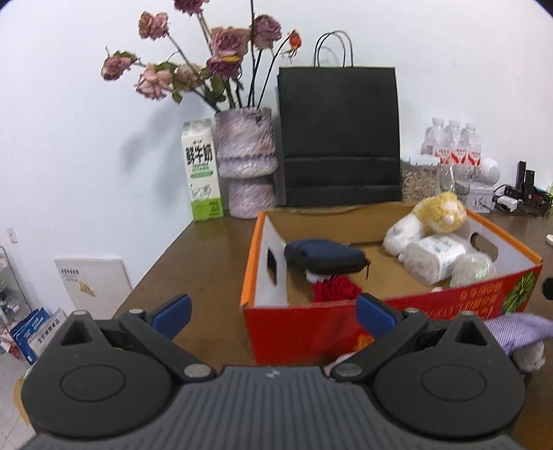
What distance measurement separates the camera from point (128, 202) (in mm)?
708

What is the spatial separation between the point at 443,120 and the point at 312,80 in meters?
0.36

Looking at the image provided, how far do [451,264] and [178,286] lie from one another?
0.37 meters

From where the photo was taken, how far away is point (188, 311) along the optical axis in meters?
0.13

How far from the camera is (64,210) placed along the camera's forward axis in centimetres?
73.6

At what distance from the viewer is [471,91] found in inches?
19.89

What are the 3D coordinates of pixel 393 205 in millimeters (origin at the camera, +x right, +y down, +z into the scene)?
(189, -42, 379)

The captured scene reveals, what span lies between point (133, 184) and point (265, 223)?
1.768 ft

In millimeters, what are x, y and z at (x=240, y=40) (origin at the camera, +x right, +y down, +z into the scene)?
(-59, -333, 357)

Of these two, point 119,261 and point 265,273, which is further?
point 119,261

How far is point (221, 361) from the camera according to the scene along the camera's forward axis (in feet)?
0.72

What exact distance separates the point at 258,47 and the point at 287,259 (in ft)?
1.26

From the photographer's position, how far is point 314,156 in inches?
20.57

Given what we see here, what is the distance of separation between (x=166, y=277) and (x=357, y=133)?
0.46 m

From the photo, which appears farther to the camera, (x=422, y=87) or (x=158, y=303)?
(x=422, y=87)

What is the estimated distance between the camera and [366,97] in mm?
462

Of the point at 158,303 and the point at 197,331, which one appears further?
the point at 158,303

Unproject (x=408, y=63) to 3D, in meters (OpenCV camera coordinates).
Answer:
(0.355, -0.444, 0.506)

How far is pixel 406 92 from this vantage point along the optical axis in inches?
21.28

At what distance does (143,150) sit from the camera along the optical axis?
0.65 meters

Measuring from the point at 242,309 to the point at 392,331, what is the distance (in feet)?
0.40

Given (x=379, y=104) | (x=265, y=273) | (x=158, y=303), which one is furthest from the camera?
(x=379, y=104)

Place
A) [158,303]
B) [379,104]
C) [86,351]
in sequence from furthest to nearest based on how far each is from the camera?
[379,104] > [158,303] > [86,351]
